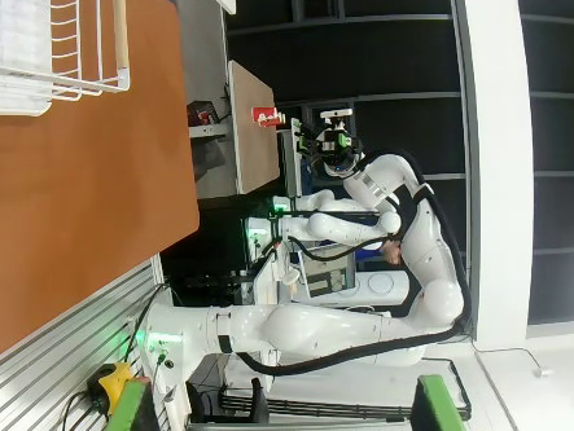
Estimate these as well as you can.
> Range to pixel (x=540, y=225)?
4.70 m.
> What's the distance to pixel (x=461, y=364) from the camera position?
4.32 m.
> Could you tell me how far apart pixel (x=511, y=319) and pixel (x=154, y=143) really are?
4.80 m.
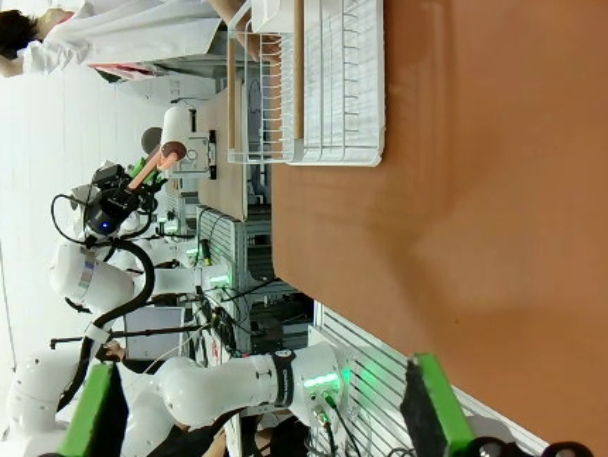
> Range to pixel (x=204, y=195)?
2.73 m.
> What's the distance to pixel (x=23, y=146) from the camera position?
3.28 m.
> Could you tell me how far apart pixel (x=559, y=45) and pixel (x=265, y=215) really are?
1.82 m.
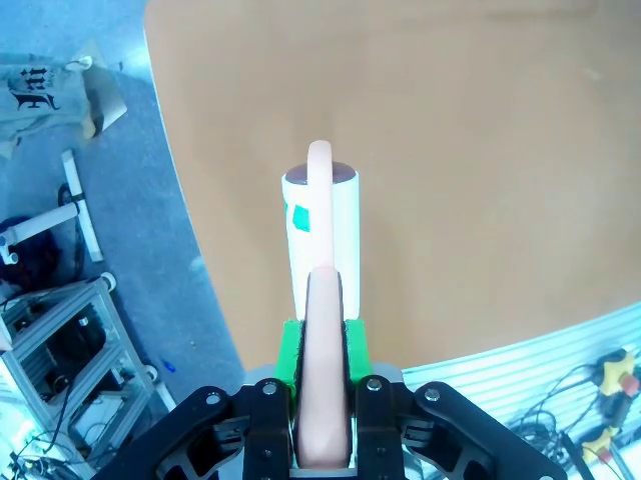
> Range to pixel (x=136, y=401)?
1.39 m.
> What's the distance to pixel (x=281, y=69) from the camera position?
0.39 m.
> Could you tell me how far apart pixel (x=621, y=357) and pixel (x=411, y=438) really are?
0.79 m.
